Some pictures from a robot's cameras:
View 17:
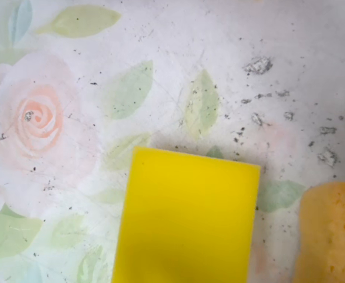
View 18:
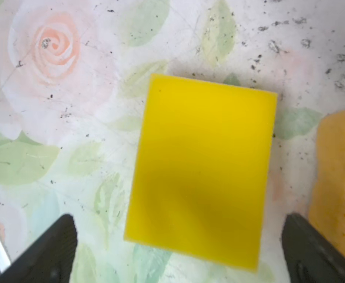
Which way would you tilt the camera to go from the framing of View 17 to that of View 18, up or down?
down

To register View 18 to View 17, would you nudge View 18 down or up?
down

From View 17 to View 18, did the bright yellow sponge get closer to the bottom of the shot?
no

